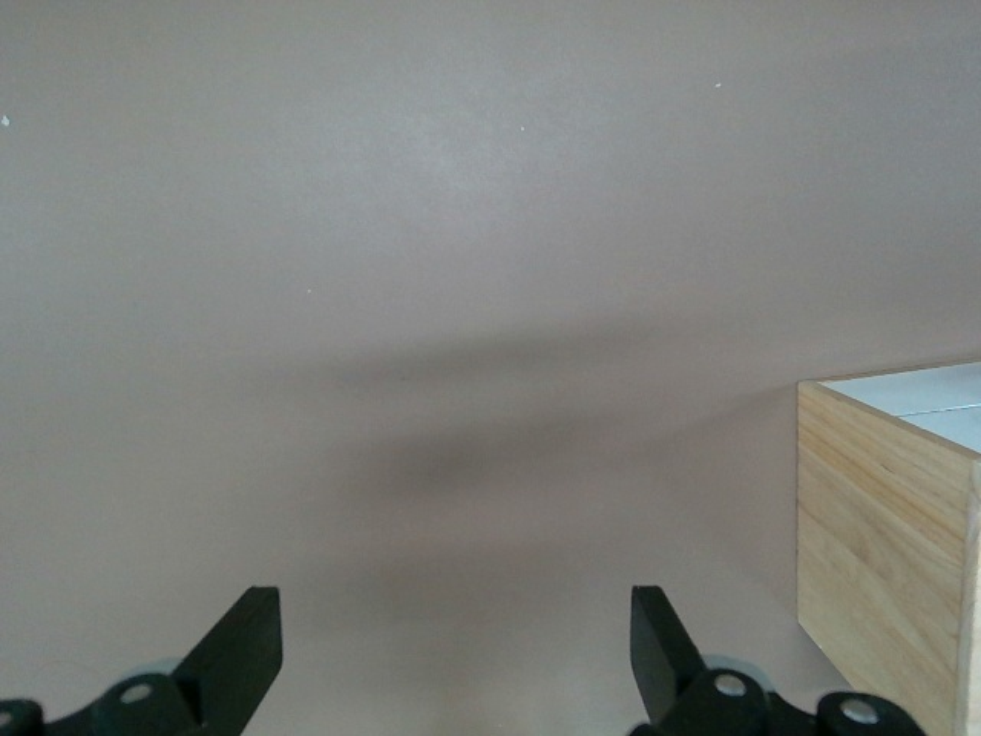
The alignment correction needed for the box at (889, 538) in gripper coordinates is 30.7 cm right and 8.6 cm down.
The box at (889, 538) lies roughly 42.0 cm from the fingertips.
